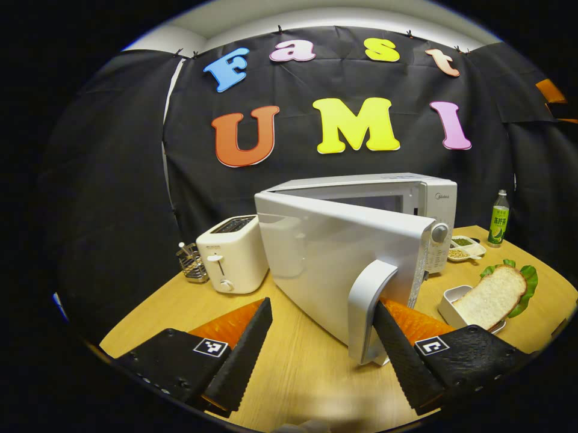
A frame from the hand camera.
point (452, 141) compared to point (168, 268), nearer	Point (452, 141).
point (282, 83) compared to point (445, 286), nearer	Point (445, 286).
point (393, 193) compared to point (211, 257), nearer	Point (393, 193).
measured depth of point (220, 189)	75.9cm.
point (168, 268) to point (393, 193) straight line	91.4cm.
point (220, 189)–point (211, 257) distance	46.0cm.
estimated 3D distance, point (452, 141) to point (282, 83)	79.2cm.
